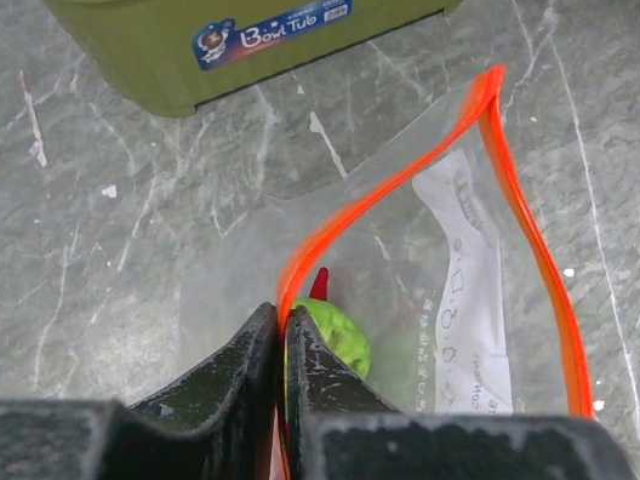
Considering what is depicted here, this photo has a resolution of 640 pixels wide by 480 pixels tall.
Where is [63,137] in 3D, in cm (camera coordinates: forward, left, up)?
(44.3, 22.1, 8.8)

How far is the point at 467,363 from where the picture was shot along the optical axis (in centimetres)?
37.3

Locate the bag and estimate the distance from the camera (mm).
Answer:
(470, 273), 395 mm

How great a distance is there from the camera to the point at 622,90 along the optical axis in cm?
44.4

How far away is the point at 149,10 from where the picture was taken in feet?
1.019

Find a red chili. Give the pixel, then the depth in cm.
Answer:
(319, 283), 38.4 cm

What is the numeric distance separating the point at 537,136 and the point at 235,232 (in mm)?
256

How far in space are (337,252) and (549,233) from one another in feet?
0.533

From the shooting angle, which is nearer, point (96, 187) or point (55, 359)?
point (55, 359)

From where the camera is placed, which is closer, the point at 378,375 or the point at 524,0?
the point at 378,375

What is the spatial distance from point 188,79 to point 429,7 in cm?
21.3

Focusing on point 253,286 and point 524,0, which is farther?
point 524,0

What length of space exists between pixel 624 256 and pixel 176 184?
1.152 feet

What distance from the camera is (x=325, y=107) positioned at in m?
0.446

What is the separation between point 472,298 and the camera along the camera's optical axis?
1.275ft

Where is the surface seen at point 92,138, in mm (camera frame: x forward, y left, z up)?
(442, 195, 87)

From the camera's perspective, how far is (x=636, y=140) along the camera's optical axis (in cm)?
42.8

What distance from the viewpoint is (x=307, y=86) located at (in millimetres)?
453

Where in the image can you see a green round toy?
(337,336)

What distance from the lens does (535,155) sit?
0.425 metres
